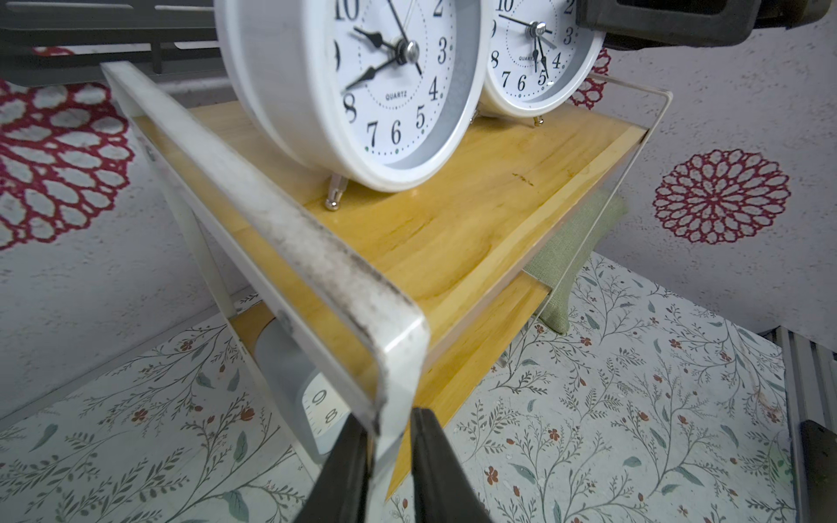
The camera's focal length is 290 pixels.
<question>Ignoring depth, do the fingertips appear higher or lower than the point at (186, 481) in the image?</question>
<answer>higher</answer>
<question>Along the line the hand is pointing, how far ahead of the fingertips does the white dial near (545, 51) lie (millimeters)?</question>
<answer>around 152 millimeters</answer>
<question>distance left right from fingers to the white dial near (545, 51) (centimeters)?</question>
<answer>right by 9.1 centimeters</answer>
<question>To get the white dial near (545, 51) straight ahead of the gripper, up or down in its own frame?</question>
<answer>up</answer>
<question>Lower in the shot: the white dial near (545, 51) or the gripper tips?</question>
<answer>the gripper tips</answer>
